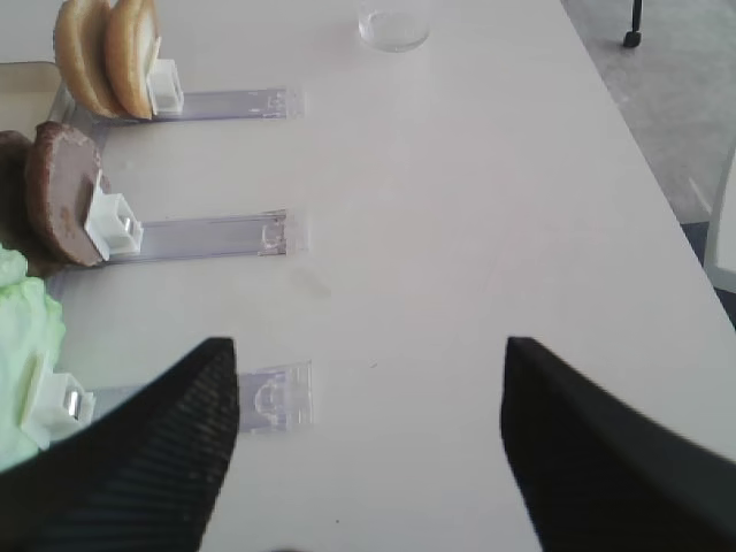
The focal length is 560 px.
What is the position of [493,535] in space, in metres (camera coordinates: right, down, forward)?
(0.063, 0.143, 0.292)

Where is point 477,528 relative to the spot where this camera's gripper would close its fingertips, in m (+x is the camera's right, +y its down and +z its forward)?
(0.056, 0.115, 0.172)

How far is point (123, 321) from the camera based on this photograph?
0.36 metres

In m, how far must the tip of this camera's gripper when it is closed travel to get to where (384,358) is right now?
0.23

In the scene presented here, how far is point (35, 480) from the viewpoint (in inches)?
2.64

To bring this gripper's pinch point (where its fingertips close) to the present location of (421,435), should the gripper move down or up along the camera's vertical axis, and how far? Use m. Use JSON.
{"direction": "down", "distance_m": 0.076}

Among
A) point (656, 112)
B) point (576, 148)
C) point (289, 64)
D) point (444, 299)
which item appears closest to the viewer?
point (444, 299)

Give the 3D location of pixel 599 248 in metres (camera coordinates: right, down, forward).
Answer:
(0.163, -0.006, 0.403)

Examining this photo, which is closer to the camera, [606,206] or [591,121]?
[606,206]

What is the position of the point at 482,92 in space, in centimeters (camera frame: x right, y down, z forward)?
(10.0, -14.9, 50.7)

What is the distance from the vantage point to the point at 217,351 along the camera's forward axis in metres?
0.11

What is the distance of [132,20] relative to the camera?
41.1 cm

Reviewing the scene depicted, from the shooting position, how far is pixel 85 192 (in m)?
0.36

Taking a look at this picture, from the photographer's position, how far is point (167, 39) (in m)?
0.55

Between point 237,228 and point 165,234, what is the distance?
0.05 meters

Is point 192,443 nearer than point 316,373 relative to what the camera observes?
Yes

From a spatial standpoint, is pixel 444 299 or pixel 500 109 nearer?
pixel 444 299

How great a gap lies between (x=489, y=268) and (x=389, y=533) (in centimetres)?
18.3

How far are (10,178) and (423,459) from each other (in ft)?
0.94

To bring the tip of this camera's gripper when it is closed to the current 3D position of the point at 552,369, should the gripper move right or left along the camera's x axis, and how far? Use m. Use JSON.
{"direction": "right", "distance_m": 0.033}

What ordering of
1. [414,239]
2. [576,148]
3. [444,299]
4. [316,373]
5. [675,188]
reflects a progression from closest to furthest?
[316,373]
[444,299]
[414,239]
[576,148]
[675,188]

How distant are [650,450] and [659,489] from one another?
1.1 centimetres

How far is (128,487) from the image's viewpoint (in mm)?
71

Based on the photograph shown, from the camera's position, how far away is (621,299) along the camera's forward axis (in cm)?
37.8

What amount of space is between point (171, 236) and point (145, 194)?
4.9 centimetres

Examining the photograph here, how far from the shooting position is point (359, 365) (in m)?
0.35

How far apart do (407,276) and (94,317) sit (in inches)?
8.13
